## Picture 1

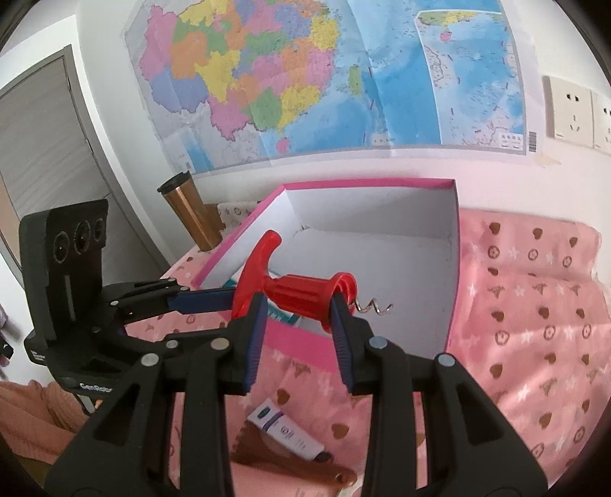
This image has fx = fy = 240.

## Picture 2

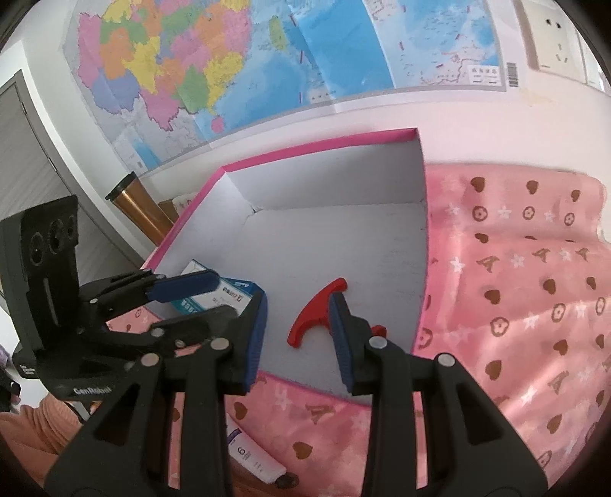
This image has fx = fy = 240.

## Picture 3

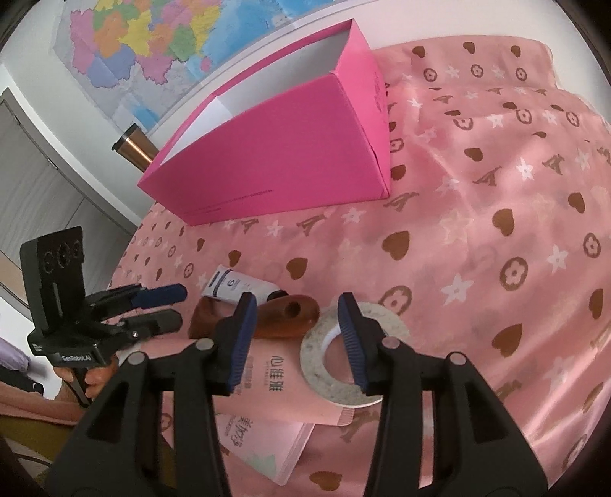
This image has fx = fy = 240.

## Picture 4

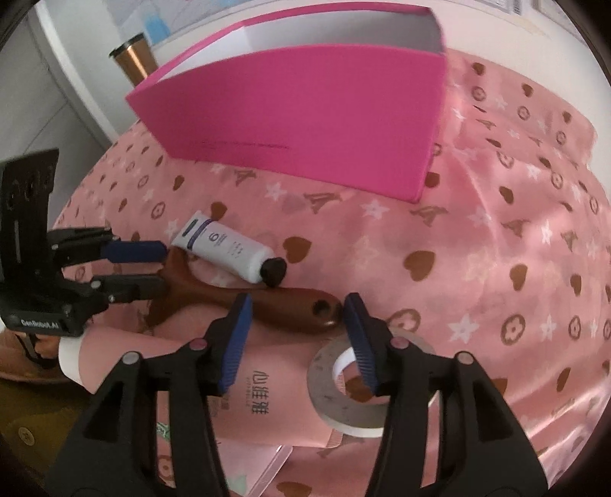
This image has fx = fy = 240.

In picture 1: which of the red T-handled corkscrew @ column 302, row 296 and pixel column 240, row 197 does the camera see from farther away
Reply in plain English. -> Between the red T-handled corkscrew @ column 302, row 296 and pixel column 240, row 197, the more distant from the lens is pixel column 240, row 197.
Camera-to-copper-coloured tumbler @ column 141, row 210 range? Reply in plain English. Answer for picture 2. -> The copper-coloured tumbler @ column 141, row 210 sits 427mm from the camera.
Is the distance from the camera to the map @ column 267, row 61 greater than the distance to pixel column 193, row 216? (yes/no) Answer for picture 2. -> no
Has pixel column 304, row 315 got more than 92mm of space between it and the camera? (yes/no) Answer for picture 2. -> yes
